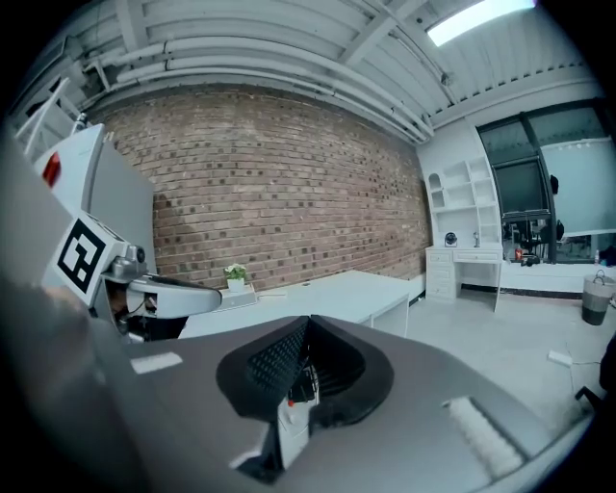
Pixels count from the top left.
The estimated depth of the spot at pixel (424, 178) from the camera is 203 centimetres.
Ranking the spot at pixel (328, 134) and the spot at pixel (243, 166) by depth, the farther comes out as the spot at pixel (328, 134).
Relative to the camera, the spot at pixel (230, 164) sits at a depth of 84 centimetres.
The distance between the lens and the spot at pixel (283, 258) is 100 centimetres.
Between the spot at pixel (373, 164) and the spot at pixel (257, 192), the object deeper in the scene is the spot at pixel (373, 164).
